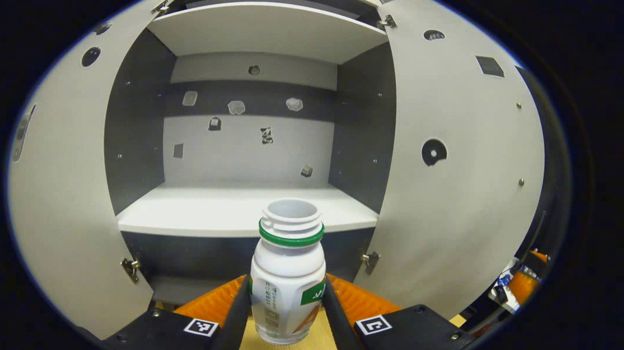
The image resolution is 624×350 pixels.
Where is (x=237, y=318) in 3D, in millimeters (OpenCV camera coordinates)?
(-40, 95, 72)

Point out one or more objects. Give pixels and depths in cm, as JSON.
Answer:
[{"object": "white bottle", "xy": [287, 257], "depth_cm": 8.9}]

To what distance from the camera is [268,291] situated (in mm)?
90

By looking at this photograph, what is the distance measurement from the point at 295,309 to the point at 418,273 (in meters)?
0.22

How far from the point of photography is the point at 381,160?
1.126 ft

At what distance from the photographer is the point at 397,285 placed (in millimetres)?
240

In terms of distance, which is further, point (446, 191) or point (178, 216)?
point (178, 216)

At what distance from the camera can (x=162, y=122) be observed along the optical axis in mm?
360

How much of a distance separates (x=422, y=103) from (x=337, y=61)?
384 mm

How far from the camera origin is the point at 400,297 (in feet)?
0.73

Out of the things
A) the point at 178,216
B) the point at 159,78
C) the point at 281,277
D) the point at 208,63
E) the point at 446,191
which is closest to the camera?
the point at 281,277

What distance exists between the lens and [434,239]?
20.2 cm

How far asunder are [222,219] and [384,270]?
0.969 feet

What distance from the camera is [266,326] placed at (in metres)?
0.10

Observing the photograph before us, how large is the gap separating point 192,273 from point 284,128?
0.49 m

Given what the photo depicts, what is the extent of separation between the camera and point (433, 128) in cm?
21.6

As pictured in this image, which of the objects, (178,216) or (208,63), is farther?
(208,63)

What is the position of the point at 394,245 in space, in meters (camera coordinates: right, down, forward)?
(0.143, 0.129, 0.273)
